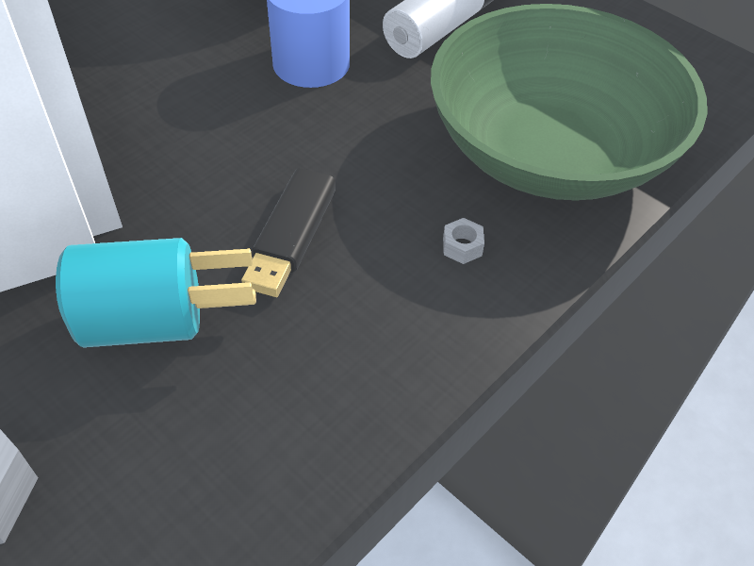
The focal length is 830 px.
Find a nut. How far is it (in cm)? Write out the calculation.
Position in the image: (467, 233)
Endpoints: (443, 241), (483, 241)
Apparent span = 483 − 443 = 40 px
True span ≈ 1.3 cm
Depth = focal length × true span / apparent span = 830 × 1.3 / 40 = 27.0 cm
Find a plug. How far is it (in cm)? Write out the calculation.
Position in the image: (141, 291)
Endpoints: (57, 297), (251, 284)
Apparent span = √((251 − 57)² + (297 − 284)²) = 194 px
True span ≈ 5.3 cm
Depth = focal length × true span / apparent span = 830 × 5.3 / 194 = 22.7 cm
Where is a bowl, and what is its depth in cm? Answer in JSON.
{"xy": [566, 100], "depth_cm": 32.1}
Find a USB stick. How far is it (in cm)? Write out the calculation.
Position in the image: (289, 230)
Endpoints: (268, 221), (309, 241)
Apparent span = √((309 − 268)² + (241 − 221)²) = 46 px
True span ≈ 1.6 cm
Depth = focal length × true span / apparent span = 830 × 1.6 / 46 = 28.9 cm
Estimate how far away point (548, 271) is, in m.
0.274
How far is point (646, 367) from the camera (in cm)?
73.1
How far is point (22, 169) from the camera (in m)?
0.230
